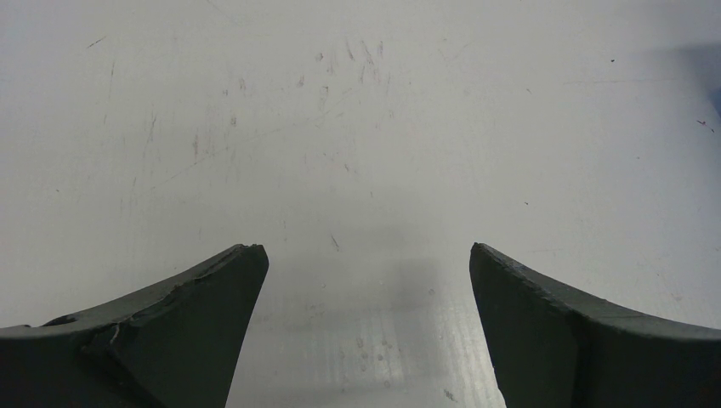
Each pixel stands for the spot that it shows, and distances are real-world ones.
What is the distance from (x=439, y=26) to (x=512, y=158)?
0.381ft

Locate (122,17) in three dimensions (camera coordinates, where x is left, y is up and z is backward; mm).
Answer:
(178, 139, -266)

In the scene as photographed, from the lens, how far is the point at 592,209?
0.226 metres

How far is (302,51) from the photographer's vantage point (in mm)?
260

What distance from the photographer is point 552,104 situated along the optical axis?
0.825 feet

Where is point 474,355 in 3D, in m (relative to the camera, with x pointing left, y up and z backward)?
(-0.058, -0.079, -0.196)

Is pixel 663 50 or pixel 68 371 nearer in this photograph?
pixel 68 371

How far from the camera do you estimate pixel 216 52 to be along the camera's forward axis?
25.7 centimetres

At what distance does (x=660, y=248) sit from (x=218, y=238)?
0.857 feet

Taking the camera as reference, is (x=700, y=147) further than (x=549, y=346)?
Yes

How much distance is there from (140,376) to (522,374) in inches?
3.67

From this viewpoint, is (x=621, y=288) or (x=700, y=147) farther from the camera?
(x=700, y=147)

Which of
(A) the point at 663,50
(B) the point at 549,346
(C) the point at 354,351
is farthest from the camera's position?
(A) the point at 663,50

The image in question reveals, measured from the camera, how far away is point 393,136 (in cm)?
23.9

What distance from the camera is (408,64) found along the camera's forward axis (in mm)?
260

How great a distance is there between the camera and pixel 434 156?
0.235m

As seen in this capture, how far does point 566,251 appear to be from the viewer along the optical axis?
216 mm

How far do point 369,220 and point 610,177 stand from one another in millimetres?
157

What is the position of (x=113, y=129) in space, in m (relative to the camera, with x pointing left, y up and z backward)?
(0.161, 0.050, -0.233)

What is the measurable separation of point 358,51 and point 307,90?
4.9cm

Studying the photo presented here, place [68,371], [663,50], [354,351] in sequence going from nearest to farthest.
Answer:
[68,371], [354,351], [663,50]

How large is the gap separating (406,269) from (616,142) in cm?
16.7

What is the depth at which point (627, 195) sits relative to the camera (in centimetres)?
23.0
